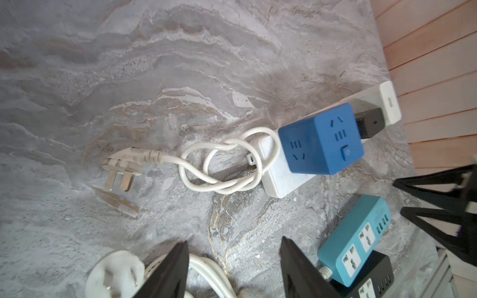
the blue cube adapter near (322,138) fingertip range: 13 cm
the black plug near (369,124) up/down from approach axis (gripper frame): 2 cm up
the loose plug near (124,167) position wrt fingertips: 10 cm left, 1 cm up, 7 cm forward
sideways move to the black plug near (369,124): 17 cm right
